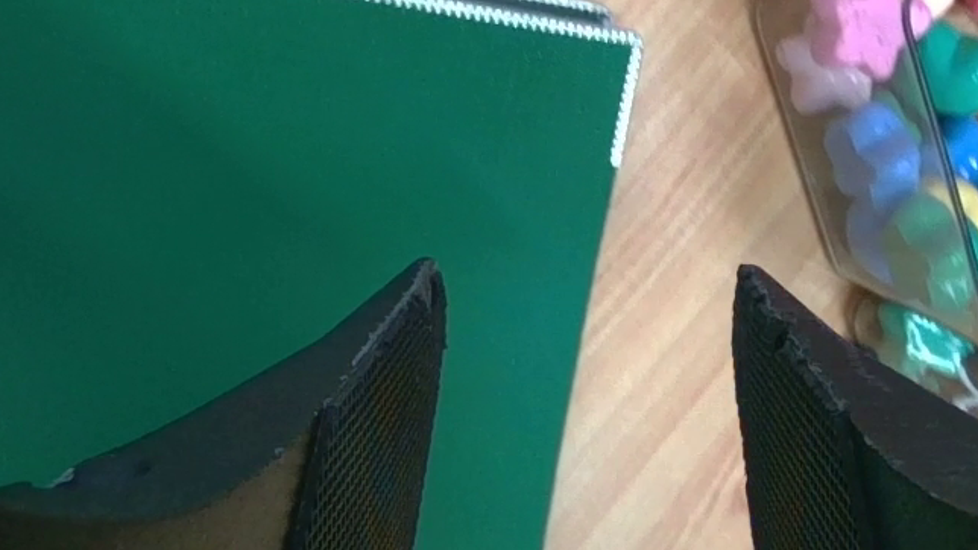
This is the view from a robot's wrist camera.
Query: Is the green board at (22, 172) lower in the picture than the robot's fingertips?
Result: no
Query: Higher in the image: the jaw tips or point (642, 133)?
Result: point (642, 133)
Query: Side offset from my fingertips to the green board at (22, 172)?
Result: 9.4 centimeters left
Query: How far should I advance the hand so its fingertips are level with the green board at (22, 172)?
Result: 2.1 centimeters
